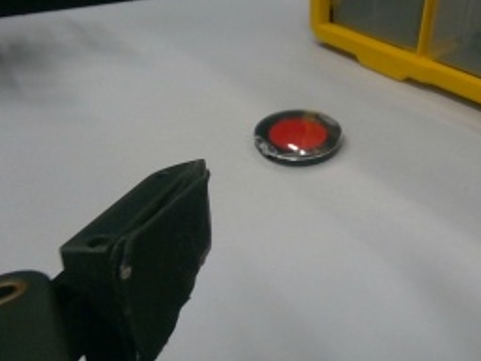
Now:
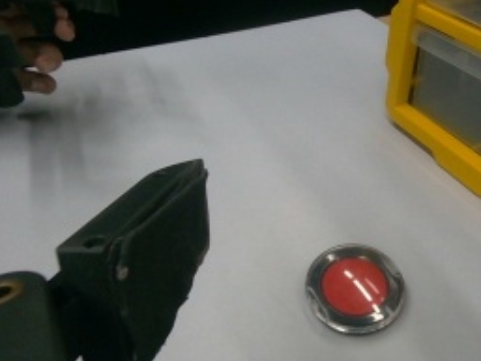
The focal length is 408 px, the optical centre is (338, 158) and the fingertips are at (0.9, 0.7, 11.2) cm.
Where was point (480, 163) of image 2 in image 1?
[396, 52]
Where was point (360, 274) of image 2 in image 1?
[302, 124]
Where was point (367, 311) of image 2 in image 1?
[310, 147]
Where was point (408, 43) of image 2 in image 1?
out of view
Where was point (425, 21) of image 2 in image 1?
out of view
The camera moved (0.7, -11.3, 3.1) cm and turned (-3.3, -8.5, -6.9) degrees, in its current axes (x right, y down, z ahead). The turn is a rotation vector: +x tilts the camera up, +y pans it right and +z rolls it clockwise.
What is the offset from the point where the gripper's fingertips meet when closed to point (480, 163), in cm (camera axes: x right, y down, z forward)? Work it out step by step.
In image 1: (396, 52)
Lens distortion: small
Without the rotation = (396, 52) rotated by (3.3, 8.5, 6.9) degrees = (476, 34)
Parallax in y = 34 − 163 = -129 px
Pixels from centre = 34 − 158 = -124 px
Depth = (focal length × move down − pixels from centre × move ahead) / parallax = (408 × (-11.3) − (-124) × 3.1) / (-129) = (-4610.4 − (-384.4)) / (-129) = -4226 / (-129) = 32.8 cm
Right of the camera = (x − centre x) × depth / focal length = (480 − 338) × 32.8 / 408 = 11.4 cm
Down from the camera = (y − centre y) × depth / focal length = (163 − 158) × 32.8 / 408 = 0.4 cm
Offset = (right, down, depth) − fingertips = (11.4, 0.4, 32.8) − (0.9, 0.7, 11.2) = (10.5, -0.3, 21.6) cm
Would the fingertips close on that exact spot? no
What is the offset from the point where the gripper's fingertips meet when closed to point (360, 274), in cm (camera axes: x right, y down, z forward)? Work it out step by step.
In image 1: (302, 124)
Lens distortion: small
Without the rotation = (302, 124) rotated by (3.3, 8.5, 6.9) degrees = (368, 100)
Parallax in y = 100 − 274 = -174 px
Pixels from centre = 100 − 158 = -58 px
Depth = (focal length × move down − pixels from centre × move ahead) / parallax = (408 × (-11.3) − (-58) × 3.1) / (-174) = (-4610.4 − (-179.8)) / (-174) = -4430.6 / (-174) = 25.5 cm
Right of the camera = (x − centre x) × depth / focal length = (360 − 338) × 25.5 / 408 = 1.4 cm
Down from the camera = (y − centre y) × depth / focal length = (274 − 158) × 25.5 / 408 = 7.2 cm
Offset = (right, down, depth) − fingertips = (1.4, 7.2, 25.5) − (0.9, 0.7, 11.2) = (0.5, 6.5, 14.3) cm
Would the fingertips close on that exact spot? no
